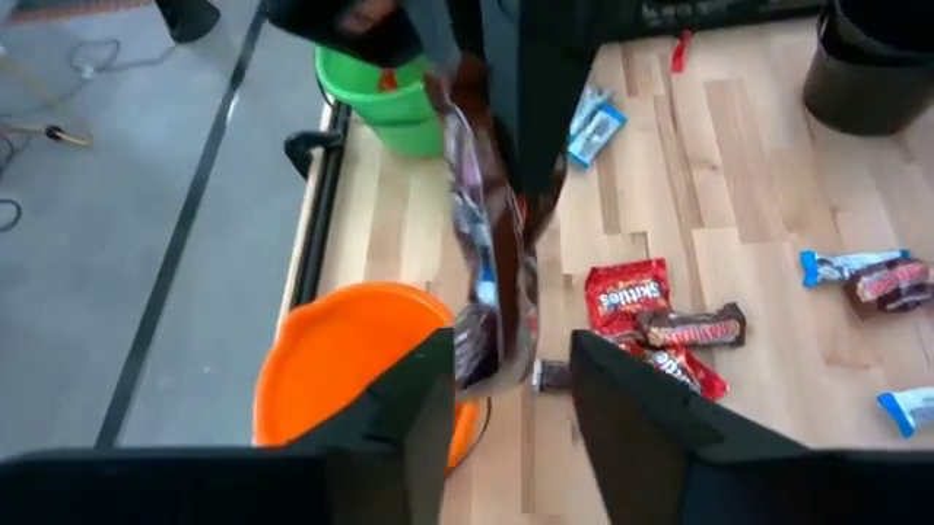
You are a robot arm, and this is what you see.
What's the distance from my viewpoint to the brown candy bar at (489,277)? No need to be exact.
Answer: ~11 centimetres
